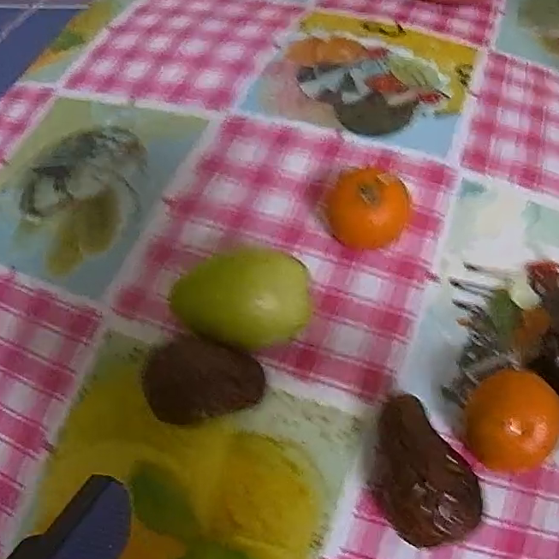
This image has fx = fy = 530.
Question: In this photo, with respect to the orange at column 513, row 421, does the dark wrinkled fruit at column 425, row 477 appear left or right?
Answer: left

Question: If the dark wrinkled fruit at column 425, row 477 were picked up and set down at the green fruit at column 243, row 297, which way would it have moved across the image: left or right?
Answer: left

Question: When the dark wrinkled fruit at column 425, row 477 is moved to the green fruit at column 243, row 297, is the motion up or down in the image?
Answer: up

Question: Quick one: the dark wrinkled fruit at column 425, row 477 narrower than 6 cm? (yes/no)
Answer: yes

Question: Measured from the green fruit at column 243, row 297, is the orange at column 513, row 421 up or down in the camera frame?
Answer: down

